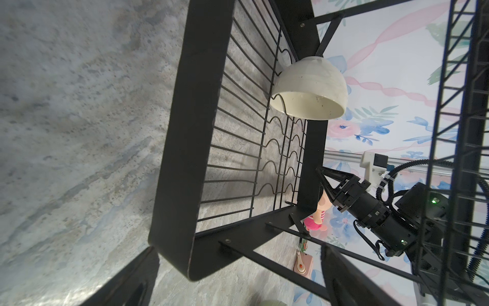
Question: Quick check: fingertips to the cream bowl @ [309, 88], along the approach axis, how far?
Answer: 17.1 centimeters from the fingertips.

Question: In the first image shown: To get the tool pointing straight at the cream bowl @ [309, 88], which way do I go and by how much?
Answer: The move is 8.8 centimeters right and 6.2 centimeters up.

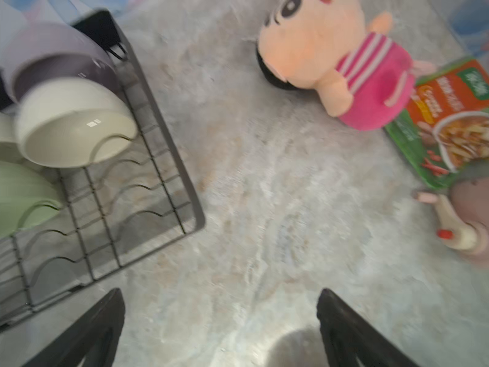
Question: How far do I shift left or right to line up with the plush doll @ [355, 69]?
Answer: 14.1 centimeters right or so.

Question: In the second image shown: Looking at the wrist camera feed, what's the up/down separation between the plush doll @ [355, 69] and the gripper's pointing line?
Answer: 9.2 centimeters up.

